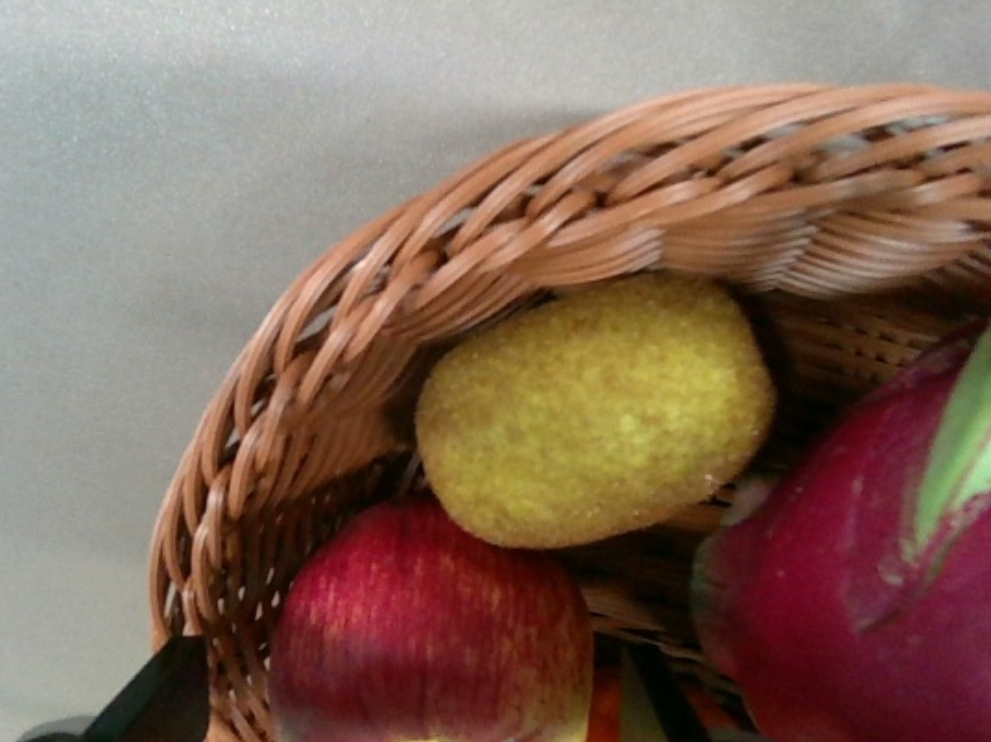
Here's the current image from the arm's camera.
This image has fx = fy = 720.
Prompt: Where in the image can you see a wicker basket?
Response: (346, 331)

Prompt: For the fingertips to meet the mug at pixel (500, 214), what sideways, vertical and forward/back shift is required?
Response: Can't see any mug.

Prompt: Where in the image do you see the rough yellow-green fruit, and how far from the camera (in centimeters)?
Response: (593, 406), 12 cm

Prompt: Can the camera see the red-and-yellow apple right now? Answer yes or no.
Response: Yes.

